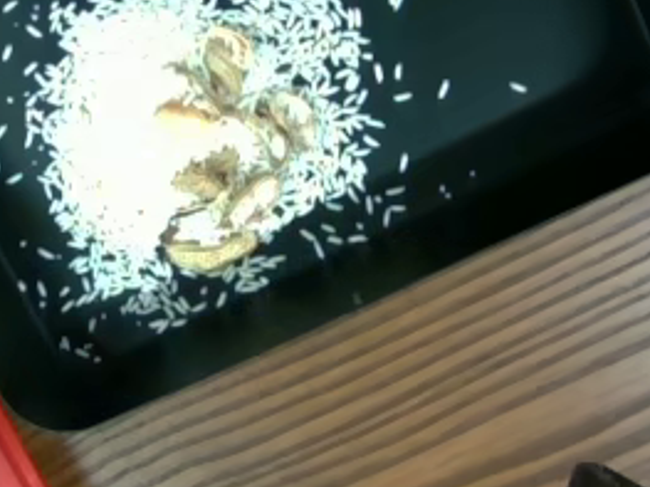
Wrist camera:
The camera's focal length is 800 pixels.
Pixel 339,463 sits 0.33 m from the camera.
The distance from the camera to pixel 3,372 is 0.28 m.
Looking through the camera, pixel 72,77 is about 0.28 m away.
Going straight from pixel 3,372 to pixel 43,206 covers 0.06 m.
distance from pixel 85,461 to pixel 250,194 is roughly 0.13 m
Along the camera's viewing axis, pixel 85,461 is 0.32 m out.
